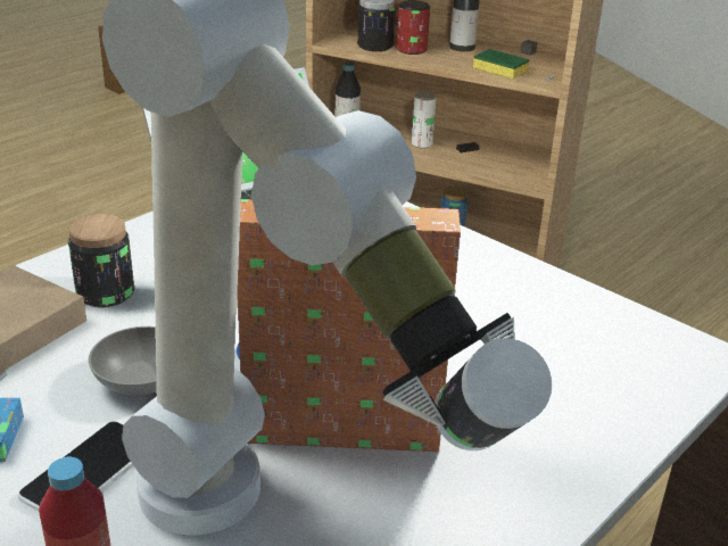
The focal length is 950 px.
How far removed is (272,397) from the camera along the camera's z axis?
1.076 meters

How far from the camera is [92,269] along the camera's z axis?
51.37 inches

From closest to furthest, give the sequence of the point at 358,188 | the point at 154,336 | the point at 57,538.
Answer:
the point at 358,188
the point at 57,538
the point at 154,336

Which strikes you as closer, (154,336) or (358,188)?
(358,188)

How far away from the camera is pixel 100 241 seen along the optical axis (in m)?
1.289

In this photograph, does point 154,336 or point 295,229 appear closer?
point 295,229

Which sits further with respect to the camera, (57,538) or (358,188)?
(57,538)

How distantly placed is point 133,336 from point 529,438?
521 mm

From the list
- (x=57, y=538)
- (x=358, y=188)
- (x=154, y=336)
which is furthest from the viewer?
(x=154, y=336)

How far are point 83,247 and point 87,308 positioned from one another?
3.84 inches

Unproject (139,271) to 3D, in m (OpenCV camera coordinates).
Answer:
(-0.337, -0.003, 1.431)

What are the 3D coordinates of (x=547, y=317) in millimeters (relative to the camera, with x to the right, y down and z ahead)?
(263, 64, 1359)

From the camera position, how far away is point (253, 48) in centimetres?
74.3

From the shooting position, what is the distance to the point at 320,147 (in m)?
0.774

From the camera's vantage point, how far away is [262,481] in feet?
3.483

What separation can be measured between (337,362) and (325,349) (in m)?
0.021

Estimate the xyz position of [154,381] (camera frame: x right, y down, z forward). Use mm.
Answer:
(-252, 130, 1143)

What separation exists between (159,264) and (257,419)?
9.19 inches

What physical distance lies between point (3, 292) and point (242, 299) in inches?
18.11

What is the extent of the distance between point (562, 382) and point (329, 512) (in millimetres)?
378

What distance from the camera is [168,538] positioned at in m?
0.987

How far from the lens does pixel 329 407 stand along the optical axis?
1081 millimetres

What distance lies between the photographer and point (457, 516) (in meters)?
1.025
